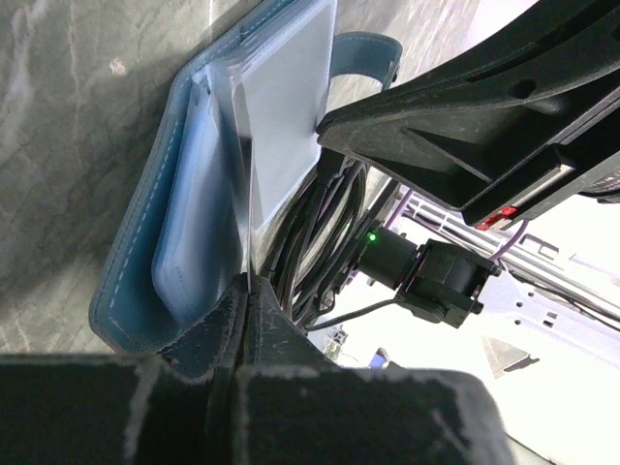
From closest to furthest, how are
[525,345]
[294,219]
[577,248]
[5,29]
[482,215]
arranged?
[5,29], [482,215], [294,219], [525,345], [577,248]

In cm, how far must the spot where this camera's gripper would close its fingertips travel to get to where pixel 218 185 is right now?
4.2

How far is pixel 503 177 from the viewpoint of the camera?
0.637 ft

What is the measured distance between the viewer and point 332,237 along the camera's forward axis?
0.385 meters

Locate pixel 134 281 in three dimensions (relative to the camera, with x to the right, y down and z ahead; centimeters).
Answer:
(-3.9, 1.1, 8.8)

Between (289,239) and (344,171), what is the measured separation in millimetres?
54

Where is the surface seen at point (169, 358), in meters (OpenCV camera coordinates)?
(-0.026, 0.023, 0.074)

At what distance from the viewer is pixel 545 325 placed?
443 millimetres

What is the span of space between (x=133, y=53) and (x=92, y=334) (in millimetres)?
97

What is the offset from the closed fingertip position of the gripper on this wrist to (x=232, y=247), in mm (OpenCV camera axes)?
(-6, -13, -7)

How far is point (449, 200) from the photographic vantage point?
211mm

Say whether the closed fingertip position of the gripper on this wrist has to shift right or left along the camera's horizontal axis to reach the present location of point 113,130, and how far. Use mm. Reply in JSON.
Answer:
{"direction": "left", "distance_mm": 32}

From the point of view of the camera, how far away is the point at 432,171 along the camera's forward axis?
8.27 inches

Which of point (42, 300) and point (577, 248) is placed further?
point (577, 248)

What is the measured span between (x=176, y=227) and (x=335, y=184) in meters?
0.174

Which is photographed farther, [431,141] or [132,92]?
[431,141]

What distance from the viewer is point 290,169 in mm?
190

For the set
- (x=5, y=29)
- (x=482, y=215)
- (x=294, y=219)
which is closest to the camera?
(x=5, y=29)

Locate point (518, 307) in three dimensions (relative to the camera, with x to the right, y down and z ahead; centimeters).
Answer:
(21.3, 7.7, 45.0)

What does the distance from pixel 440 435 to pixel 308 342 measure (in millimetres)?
57

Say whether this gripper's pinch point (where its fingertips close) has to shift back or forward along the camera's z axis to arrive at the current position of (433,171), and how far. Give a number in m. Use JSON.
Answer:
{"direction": "forward", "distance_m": 0.062}

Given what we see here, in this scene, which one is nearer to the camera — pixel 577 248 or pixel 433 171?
pixel 433 171

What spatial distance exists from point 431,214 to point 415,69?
51.1cm

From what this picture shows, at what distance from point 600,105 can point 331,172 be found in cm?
12.8

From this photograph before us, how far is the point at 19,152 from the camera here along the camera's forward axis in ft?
0.282

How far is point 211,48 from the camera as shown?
0.122 m

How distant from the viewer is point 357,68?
0.192 m
